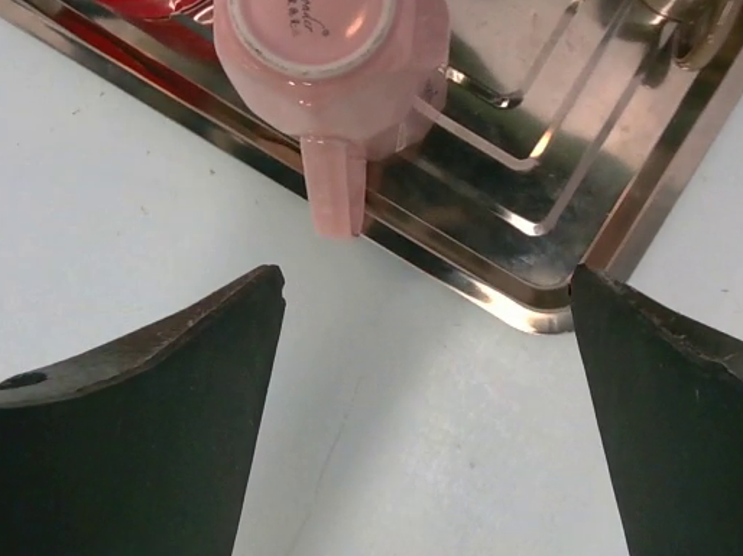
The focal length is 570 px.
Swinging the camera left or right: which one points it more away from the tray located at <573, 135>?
left
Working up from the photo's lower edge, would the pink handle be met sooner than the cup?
yes
